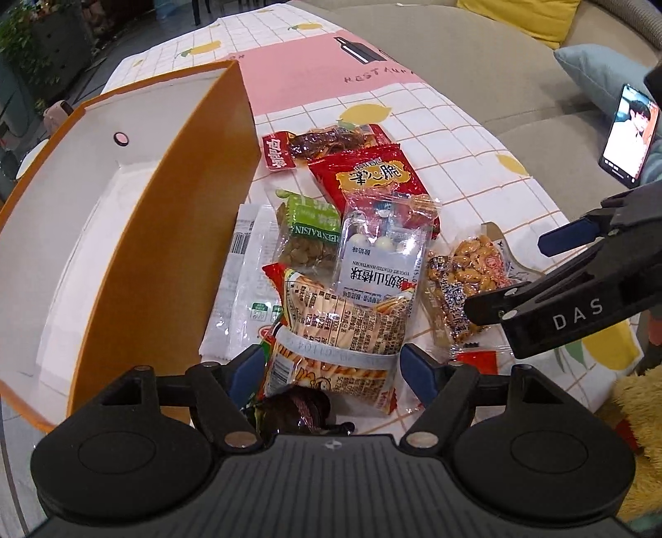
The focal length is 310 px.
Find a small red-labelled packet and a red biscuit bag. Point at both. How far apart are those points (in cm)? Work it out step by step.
Small red-labelled packet: at (284, 146), depth ~ 30.3 cm
Red biscuit bag: at (380, 169), depth ~ 25.4 cm
Gap in the image plane ~ 10.2 cm
Depth gap = 30.3 - 25.4 = 4.9 cm
Total distance = sqrt(gap in the image plane**2 + depth gap**2) = sqrt(10.2**2 + 4.9**2) = 11.3 cm
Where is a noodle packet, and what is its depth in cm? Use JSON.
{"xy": [327, 342], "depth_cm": 15.0}
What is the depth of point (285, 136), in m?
0.309
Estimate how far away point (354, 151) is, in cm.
27.3
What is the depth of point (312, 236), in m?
0.205
